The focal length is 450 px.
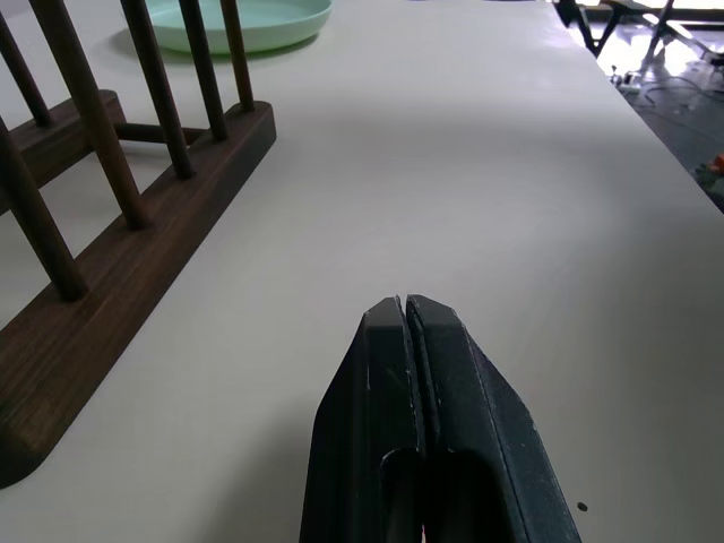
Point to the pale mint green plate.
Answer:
[248,24]

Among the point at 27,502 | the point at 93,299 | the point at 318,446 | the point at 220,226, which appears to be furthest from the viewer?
the point at 220,226

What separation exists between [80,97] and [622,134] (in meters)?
0.281

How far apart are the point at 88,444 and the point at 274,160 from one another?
16.7cm

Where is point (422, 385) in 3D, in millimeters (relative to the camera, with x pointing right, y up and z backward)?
(9, -17, -68)

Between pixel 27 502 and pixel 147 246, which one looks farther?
pixel 147 246

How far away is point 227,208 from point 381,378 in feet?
0.540

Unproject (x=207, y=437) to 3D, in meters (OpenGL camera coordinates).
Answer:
(-0.043, -0.046, -0.125)

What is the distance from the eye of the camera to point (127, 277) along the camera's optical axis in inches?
6.00

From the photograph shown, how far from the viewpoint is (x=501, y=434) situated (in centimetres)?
6.2

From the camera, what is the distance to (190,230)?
0.598 ft

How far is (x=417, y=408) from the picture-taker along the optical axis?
6.4 centimetres

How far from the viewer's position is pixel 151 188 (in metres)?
0.197

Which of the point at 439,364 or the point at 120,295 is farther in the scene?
the point at 120,295

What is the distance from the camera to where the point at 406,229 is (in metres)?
0.197

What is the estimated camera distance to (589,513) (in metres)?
0.107

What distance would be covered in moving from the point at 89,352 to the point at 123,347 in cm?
1.3

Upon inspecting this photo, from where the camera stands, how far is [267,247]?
7.45 inches
